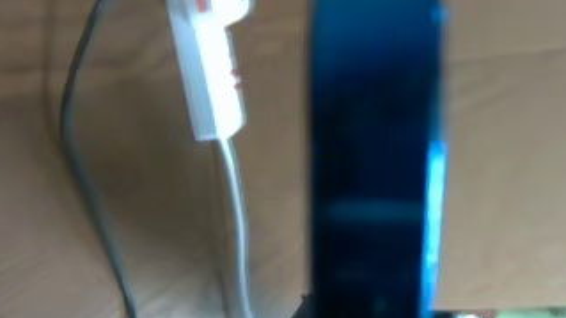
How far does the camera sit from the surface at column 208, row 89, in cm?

The camera is separated from the surface at column 208, row 89 by 51.8 centimetres.

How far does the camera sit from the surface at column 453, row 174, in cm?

The camera is separated from the surface at column 453, row 174 by 89.7 centimetres.

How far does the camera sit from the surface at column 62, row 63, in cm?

The camera is separated from the surface at column 62, row 63 by 38.8 centimetres.

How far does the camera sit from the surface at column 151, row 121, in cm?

The camera is separated from the surface at column 151, row 121 by 47.4 centimetres.

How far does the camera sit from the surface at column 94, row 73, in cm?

The camera is separated from the surface at column 94, row 73 by 41.6 centimetres.

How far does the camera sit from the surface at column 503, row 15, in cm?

The camera is separated from the surface at column 503, row 15 by 80.4 centimetres.

